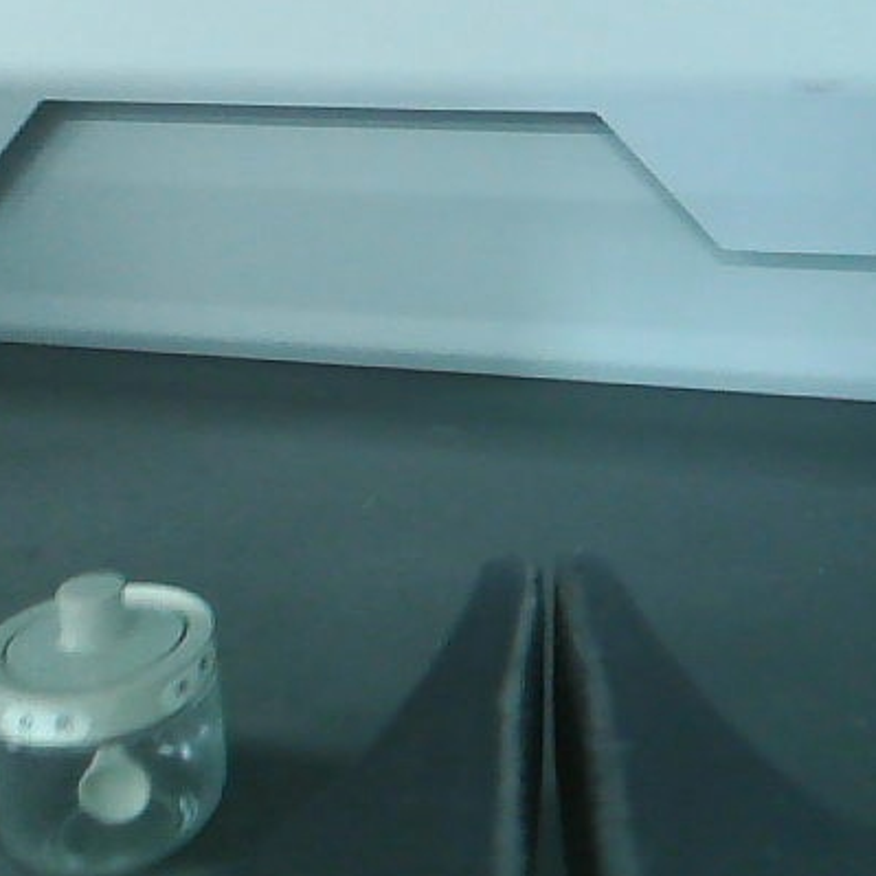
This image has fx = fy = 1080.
The jar located at (95,683) lies roughly 11.7 inches from the fingertips.
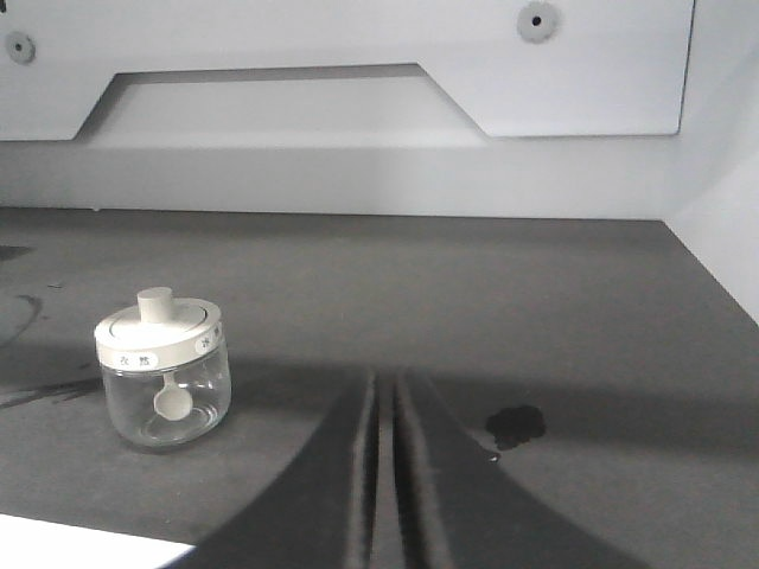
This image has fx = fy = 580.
The jar located at (161,349) lies roughly 11.2 inches from the fingertips.
